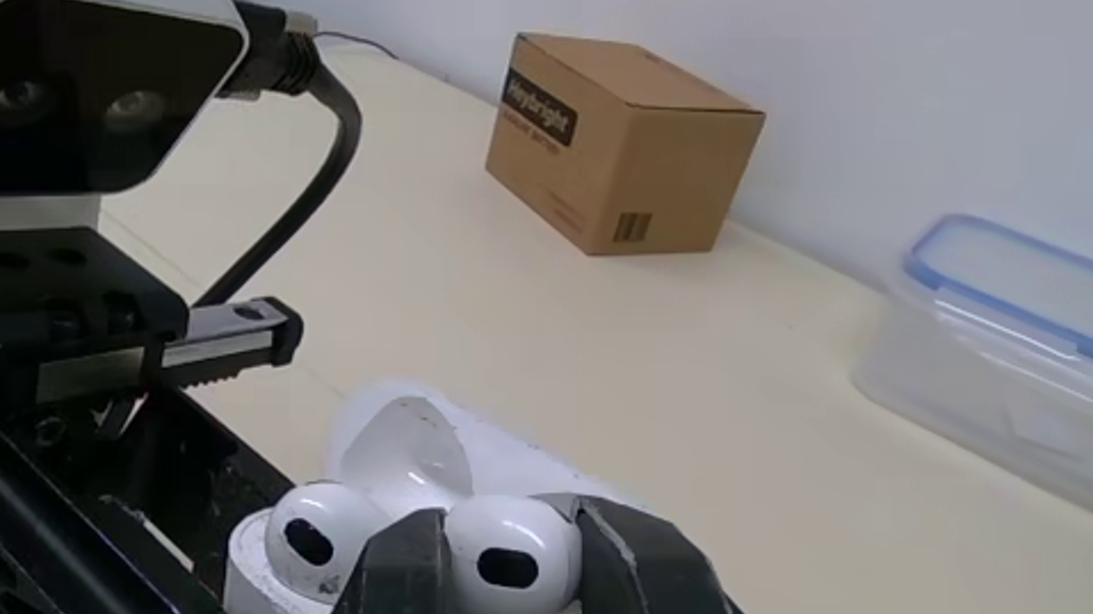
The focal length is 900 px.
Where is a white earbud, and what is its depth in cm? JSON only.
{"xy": [322, 521], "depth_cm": 10.5}
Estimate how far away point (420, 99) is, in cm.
75.0
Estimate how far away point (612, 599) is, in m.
0.079
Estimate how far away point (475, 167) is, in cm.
64.3
